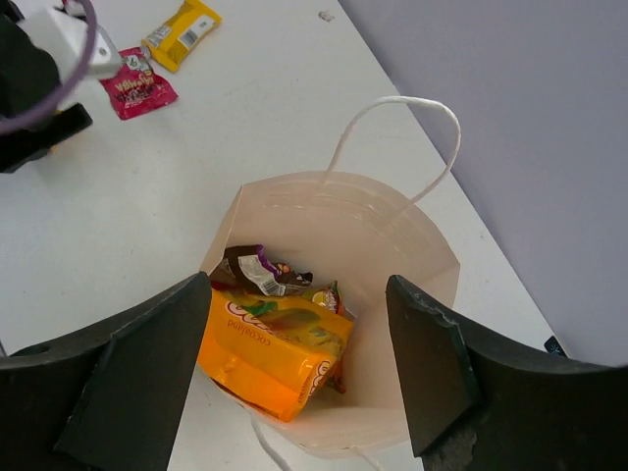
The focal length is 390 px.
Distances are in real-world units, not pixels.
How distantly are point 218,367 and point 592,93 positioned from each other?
1.832 ft

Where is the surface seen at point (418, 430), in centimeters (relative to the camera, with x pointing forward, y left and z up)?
(10.7, -2.9, -5.3)

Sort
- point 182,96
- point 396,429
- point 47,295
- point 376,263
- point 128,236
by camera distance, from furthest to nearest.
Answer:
point 182,96
point 128,236
point 47,295
point 376,263
point 396,429

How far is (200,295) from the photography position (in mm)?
137

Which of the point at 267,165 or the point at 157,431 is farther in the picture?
the point at 267,165

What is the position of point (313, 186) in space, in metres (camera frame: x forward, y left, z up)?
(0.312, 0.001, 0.044)

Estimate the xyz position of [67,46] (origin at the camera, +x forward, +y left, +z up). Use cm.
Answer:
(30.9, 20.1, 15.9)

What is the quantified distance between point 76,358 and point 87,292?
44.5 centimetres

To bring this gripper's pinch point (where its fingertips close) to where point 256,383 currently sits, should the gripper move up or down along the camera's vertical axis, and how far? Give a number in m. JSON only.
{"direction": "down", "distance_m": 0.102}

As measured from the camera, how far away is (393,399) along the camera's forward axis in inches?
12.92

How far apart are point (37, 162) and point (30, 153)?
5.41 inches

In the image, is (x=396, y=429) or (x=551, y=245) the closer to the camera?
(x=396, y=429)

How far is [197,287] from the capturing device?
0.440ft

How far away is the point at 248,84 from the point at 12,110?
0.42 m

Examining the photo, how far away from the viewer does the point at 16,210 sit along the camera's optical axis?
452 millimetres

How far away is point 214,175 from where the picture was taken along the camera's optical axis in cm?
55.1

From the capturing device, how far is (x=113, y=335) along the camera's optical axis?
84 mm

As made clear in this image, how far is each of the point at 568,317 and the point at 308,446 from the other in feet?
1.92

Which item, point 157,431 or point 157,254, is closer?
point 157,431

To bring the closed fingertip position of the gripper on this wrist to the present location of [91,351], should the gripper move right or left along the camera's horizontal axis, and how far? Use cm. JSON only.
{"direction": "left", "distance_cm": 3.7}

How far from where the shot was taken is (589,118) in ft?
1.66

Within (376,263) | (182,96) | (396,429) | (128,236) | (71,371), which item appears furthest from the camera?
(182,96)

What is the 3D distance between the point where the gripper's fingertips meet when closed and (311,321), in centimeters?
27.4

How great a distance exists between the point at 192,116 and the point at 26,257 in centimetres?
28.7

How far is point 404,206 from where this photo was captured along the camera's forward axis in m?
0.32

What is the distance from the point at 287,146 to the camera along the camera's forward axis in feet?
2.00

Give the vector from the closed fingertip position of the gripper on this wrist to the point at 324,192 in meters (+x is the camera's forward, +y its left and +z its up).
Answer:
(0.173, -0.015, 0.057)
